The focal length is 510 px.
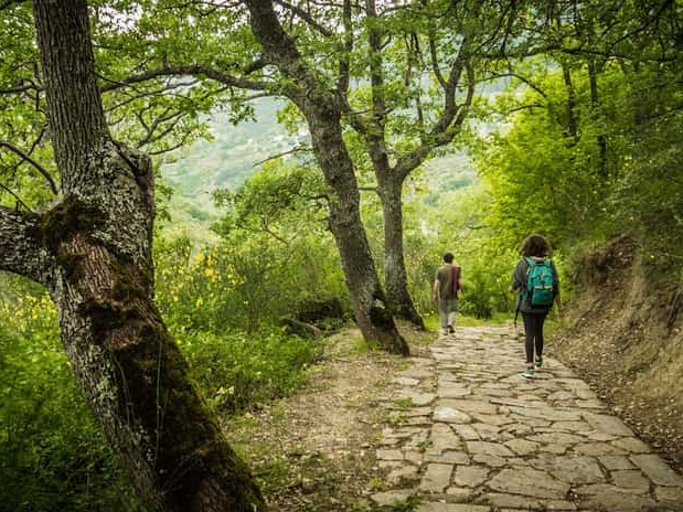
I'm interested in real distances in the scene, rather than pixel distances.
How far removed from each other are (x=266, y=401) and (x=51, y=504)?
3217mm

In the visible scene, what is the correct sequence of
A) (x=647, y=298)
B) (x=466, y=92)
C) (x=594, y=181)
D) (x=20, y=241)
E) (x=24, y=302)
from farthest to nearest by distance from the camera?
(x=466, y=92) → (x=594, y=181) → (x=24, y=302) → (x=647, y=298) → (x=20, y=241)

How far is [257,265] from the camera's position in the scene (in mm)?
9409

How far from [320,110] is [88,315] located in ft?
18.3

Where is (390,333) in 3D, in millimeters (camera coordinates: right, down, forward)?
(799, 1283, 8409)

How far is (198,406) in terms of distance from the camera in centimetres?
308

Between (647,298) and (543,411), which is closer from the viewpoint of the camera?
(543,411)

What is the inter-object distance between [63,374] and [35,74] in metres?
4.60

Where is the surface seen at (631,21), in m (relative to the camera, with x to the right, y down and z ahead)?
(3.38, -2.74, 5.96)

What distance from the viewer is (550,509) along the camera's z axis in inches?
143

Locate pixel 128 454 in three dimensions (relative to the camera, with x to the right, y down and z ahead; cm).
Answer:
(-122, 114, 292)

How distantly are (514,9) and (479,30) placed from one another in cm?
78

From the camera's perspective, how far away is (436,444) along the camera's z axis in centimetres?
485

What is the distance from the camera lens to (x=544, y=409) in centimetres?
598

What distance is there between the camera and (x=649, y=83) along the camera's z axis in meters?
5.41

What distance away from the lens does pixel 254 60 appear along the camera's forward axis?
8.25m

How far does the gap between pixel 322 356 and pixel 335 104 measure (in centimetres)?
397

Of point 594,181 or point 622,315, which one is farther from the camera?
point 594,181

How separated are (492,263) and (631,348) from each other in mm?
8742

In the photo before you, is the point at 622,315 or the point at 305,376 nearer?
the point at 305,376

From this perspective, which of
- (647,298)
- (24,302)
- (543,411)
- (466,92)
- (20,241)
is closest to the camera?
(20,241)

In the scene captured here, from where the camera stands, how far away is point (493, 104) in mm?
13600

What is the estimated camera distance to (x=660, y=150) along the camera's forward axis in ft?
19.3
